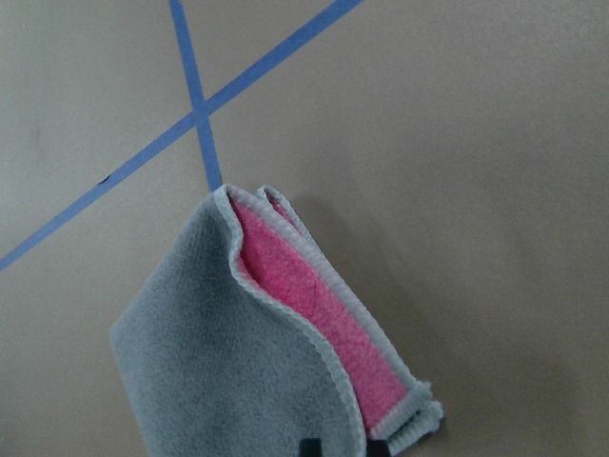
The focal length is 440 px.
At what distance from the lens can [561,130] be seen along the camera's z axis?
5.86 inches

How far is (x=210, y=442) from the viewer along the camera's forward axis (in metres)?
0.200

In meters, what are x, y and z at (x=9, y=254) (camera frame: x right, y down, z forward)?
(-0.249, 0.023, 0.369)

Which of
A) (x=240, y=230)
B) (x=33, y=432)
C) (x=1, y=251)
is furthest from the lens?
(x=1, y=251)

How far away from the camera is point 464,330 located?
15.8 cm

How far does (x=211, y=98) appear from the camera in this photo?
250 mm

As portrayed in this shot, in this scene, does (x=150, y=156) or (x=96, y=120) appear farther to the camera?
(x=96, y=120)

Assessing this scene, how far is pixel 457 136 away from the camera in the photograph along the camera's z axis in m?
0.169

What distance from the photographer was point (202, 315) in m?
0.203

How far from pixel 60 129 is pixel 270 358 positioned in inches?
10.81

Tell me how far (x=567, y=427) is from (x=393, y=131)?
0.122 metres

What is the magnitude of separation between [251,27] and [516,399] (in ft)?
0.707

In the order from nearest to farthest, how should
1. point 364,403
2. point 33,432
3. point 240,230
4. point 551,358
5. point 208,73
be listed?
1. point 551,358
2. point 364,403
3. point 240,230
4. point 208,73
5. point 33,432

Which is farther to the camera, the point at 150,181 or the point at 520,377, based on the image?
the point at 150,181

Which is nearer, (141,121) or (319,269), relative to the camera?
(319,269)

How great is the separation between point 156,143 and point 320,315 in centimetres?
16.3

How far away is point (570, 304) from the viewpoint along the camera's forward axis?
0.141 meters

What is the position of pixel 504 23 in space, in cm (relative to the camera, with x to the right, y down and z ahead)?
(7.5, -7.6, 16.4)

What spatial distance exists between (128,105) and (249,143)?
11.9 centimetres

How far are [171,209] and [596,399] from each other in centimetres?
21.7

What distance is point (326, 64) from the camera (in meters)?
0.208

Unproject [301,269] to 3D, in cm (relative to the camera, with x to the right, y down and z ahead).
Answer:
(-0.1, 1.8, 18.0)

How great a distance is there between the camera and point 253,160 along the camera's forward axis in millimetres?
226
